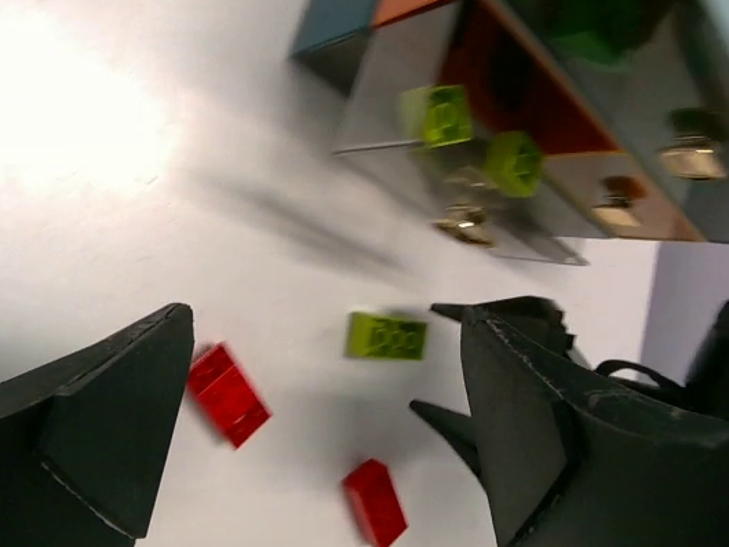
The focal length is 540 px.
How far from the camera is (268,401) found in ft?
1.214

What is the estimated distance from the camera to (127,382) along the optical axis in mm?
105

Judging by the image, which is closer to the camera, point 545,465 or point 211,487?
point 545,465

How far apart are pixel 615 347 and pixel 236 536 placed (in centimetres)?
54.0

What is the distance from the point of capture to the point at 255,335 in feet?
1.178

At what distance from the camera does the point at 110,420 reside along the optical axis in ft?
0.322

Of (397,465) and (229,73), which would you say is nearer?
(229,73)

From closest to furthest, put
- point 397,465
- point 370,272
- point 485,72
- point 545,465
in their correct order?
point 545,465 → point 485,72 → point 370,272 → point 397,465

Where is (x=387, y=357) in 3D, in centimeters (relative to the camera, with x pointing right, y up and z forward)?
(1.7, -6.3, 41.3)

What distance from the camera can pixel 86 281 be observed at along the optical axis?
287 millimetres

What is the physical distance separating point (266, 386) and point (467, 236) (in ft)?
0.554

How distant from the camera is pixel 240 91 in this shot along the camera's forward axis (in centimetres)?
33.7

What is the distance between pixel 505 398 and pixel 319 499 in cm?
33.6

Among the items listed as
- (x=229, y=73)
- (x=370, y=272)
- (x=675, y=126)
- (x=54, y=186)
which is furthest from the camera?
(x=370, y=272)

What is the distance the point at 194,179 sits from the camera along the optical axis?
323mm

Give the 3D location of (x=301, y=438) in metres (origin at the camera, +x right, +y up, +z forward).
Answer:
(-0.046, -0.119, 0.391)

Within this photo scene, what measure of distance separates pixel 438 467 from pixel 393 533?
0.084m

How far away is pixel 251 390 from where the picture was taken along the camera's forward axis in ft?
1.115

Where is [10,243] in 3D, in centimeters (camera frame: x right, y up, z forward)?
(-17.8, 1.5, 26.2)

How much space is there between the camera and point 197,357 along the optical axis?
0.334 metres

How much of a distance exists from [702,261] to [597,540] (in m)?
0.839

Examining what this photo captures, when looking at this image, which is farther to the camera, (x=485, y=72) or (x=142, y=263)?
(x=485, y=72)

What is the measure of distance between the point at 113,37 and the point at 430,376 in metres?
0.350
